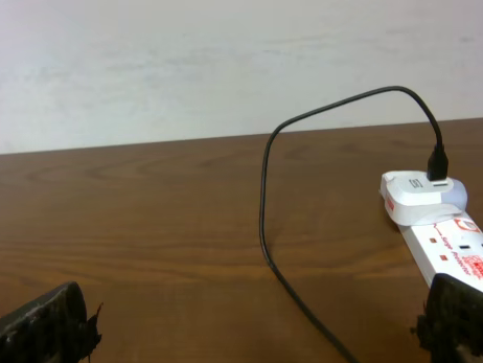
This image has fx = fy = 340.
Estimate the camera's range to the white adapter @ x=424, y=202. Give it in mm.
~315 mm.
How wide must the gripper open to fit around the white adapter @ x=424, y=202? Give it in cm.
~5.2 cm.
